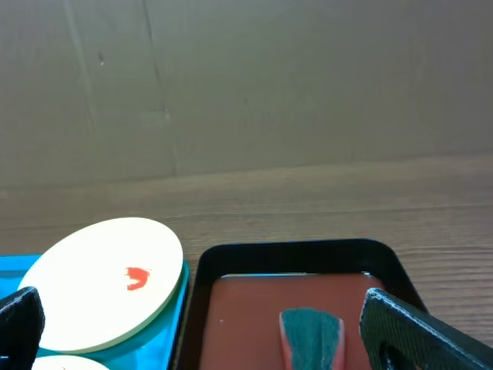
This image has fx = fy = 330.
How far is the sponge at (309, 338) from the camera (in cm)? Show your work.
Actual size ≈ 4.7 cm
Edges: (281, 338), (343, 338)
Apparent size = 343 - 281 = 62 px
Depth = focal length * actual size / apparent size = 330 * 4.7 / 62 = 25.0 cm
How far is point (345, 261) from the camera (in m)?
0.34
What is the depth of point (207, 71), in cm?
57.5
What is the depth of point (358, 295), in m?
0.32
